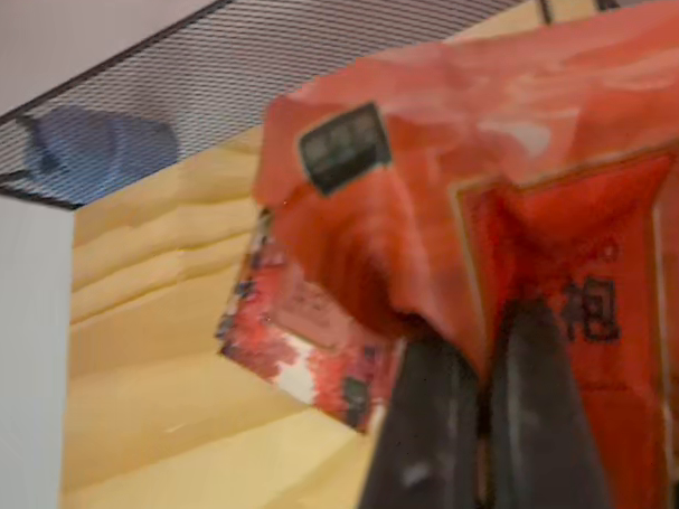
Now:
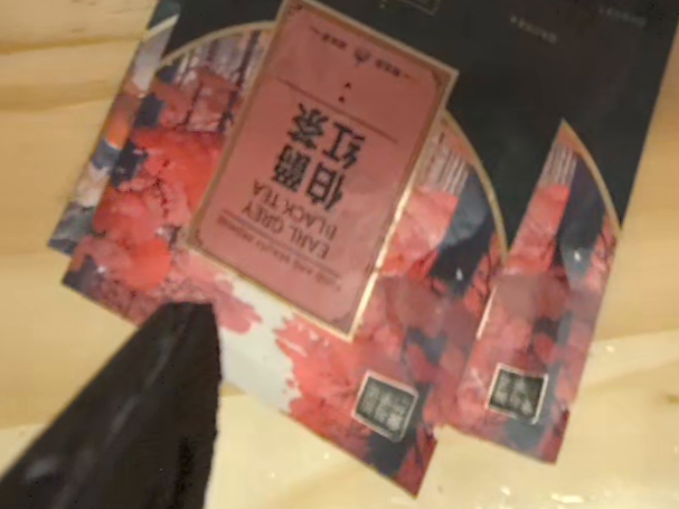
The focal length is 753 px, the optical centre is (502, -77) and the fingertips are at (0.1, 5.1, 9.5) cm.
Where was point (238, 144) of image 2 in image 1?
[291, 266]
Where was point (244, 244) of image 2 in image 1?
[293, 315]
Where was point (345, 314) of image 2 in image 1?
[334, 343]
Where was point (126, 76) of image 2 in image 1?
[249, 246]
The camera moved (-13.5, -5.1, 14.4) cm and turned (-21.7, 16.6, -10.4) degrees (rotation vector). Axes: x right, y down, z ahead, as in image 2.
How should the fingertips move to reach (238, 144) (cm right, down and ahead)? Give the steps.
Same point in image 1: (291, 266)
Lens distortion: small, but non-square pixels can throw off triangulation
Depth ≈ 15.5 cm
Right of the camera ≈ -5.4 cm
Down from the camera ≈ 4.3 cm
Offset = (right, down, depth) - fingertips = (-5.4, 4.3, 15.5) - (0.1, 5.1, 9.5) = (-5.5, -0.8, 6.0) cm
Between the fingers? no
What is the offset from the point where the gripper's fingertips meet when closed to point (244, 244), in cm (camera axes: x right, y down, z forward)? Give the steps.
Same point in image 1: (293, 315)
Lens distortion: small, but non-square pixels can throw off triangulation
Depth ≈ 15.3 cm
Right of the camera ≈ -5.2 cm
Down from the camera ≈ 6.1 cm
Offset = (right, down, depth) - fingertips = (-5.2, 6.1, 15.3) - (0.1, 5.1, 9.5) = (-5.3, 1.0, 5.8) cm
Between the fingers? no
